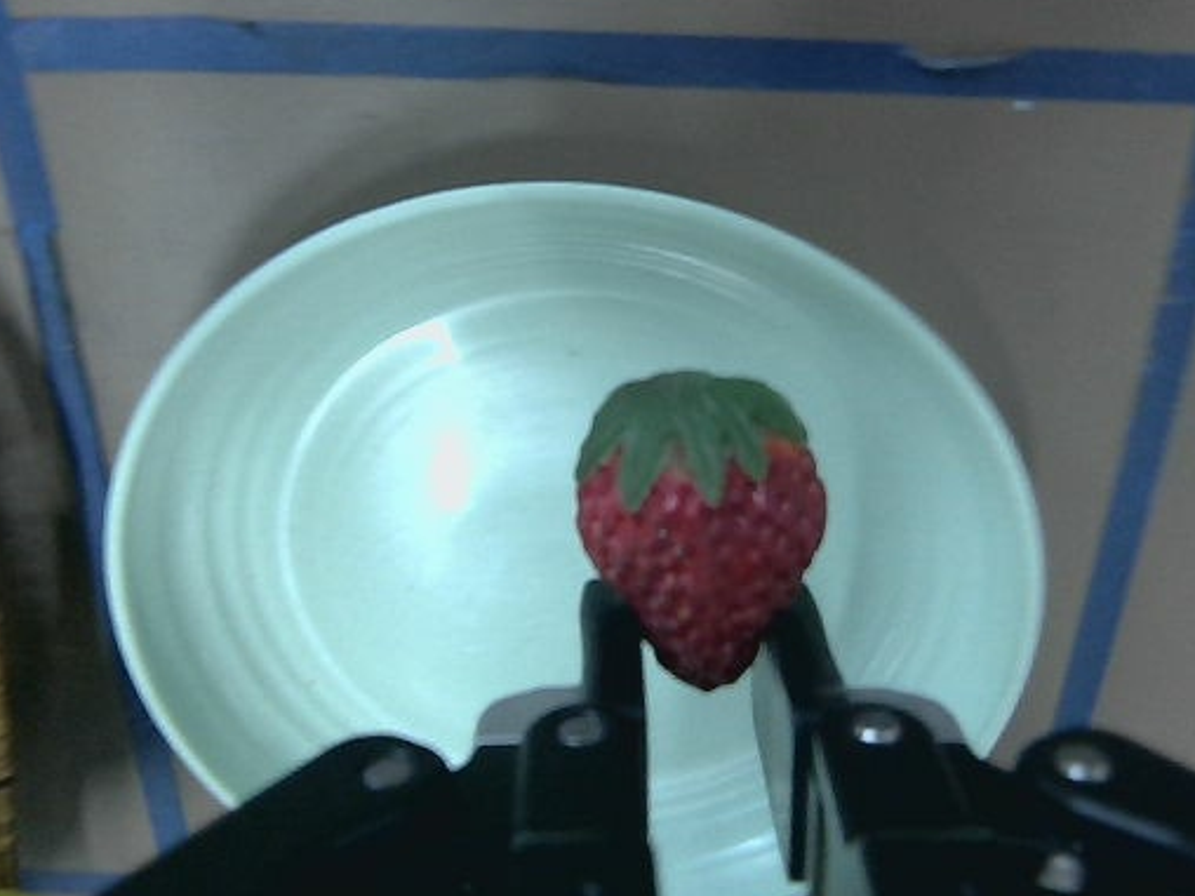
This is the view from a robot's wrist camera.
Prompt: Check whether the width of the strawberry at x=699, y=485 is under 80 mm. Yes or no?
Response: Yes

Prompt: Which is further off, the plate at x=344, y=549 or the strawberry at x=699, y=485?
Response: plate

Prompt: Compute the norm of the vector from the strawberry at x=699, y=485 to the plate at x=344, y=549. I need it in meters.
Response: 0.140

